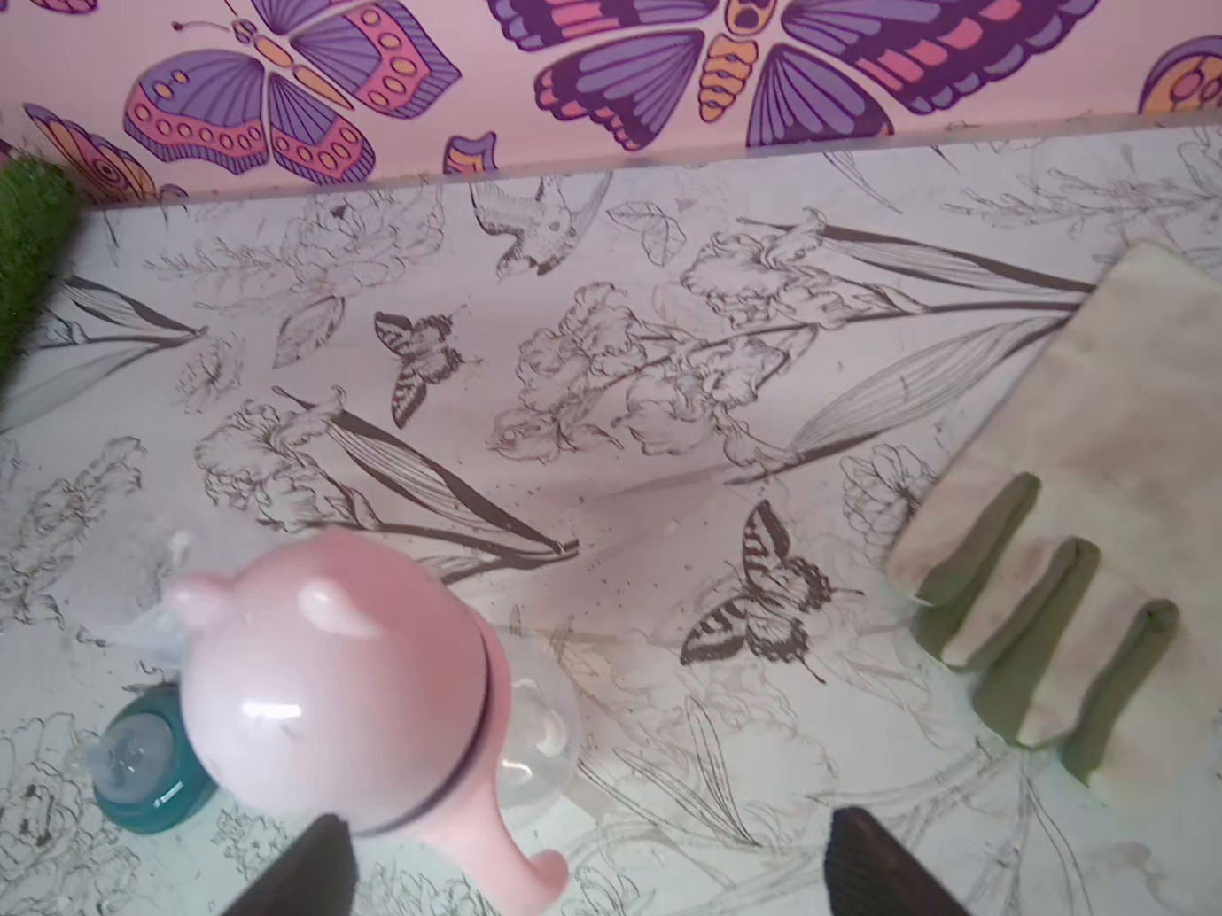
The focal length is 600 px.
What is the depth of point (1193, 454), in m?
0.277
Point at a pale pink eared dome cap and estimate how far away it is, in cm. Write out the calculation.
Location: (341, 687)
Edges: (291, 545), (378, 826)
Span in pixels = √((378 − 291)² + (826 − 545)²) = 294 px
Physical span ≈ 7.0 cm
Distance from the camera = focal length × physical span / span in pixels = 600 × 7.0 / 294 = 14.3 cm
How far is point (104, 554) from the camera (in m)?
0.388
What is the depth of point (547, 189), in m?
0.446
